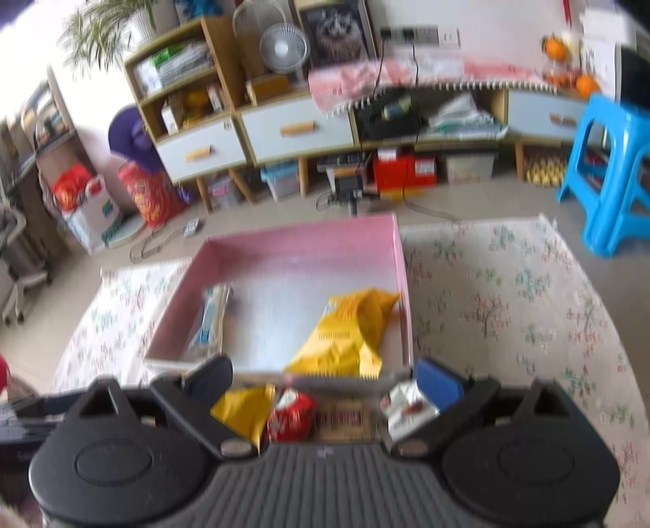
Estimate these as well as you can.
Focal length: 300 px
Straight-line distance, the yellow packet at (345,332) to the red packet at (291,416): 7.2 cm.
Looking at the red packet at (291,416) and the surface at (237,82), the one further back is the surface at (237,82).
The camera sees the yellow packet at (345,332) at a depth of 21.2 cm.
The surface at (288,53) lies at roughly 80.6 cm from the camera.
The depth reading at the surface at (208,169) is 104.4 cm.
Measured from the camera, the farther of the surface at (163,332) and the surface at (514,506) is the surface at (163,332).
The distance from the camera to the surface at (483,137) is 81.0 cm.
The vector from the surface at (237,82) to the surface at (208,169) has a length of 35.9 cm.
